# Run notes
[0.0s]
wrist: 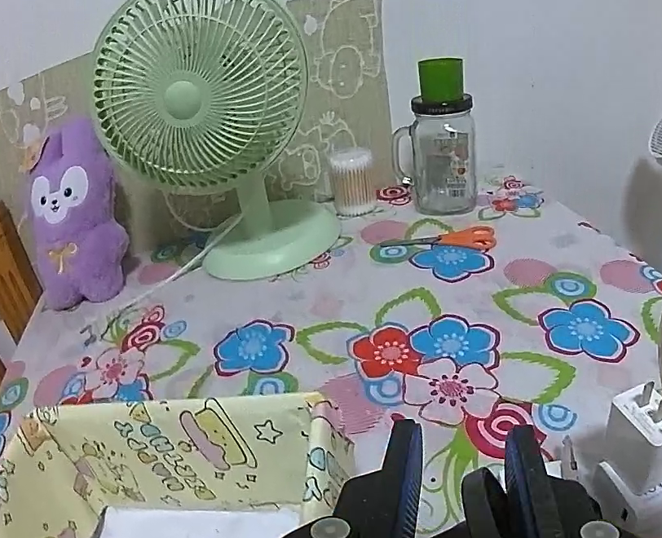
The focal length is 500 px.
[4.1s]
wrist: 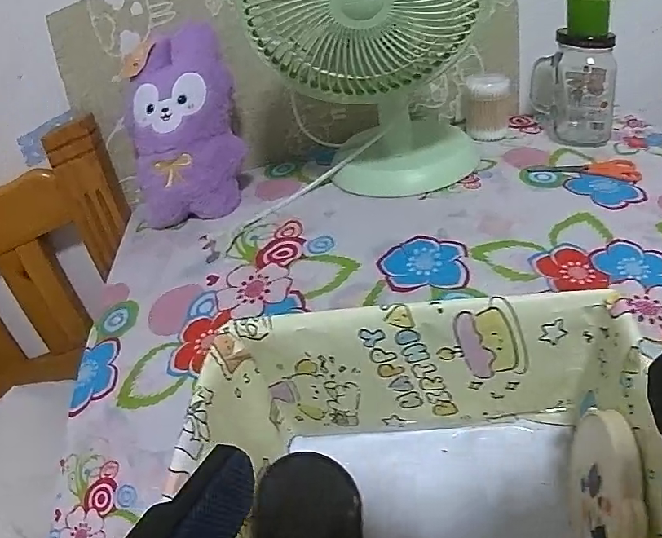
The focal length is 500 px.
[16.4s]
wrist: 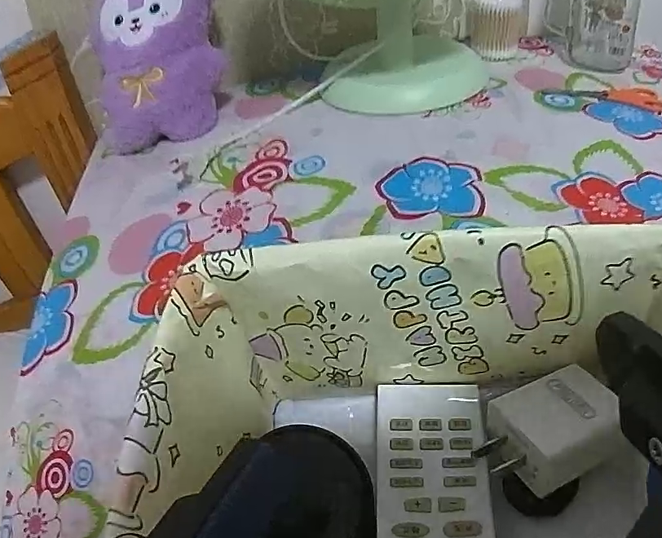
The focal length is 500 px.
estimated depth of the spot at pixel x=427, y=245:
7 inches.
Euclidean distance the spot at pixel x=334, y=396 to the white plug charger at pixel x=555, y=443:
4 inches.
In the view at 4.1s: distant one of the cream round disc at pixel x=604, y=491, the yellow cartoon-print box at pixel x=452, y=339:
The yellow cartoon-print box.
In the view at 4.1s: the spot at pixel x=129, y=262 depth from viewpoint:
21 inches.
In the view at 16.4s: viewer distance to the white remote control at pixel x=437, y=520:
6 inches.
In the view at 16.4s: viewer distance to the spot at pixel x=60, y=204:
23 inches.
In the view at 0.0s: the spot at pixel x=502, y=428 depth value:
12 inches.
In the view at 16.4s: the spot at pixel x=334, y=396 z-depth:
9 inches.
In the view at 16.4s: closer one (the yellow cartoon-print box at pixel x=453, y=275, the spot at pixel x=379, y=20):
The yellow cartoon-print box at pixel x=453, y=275.
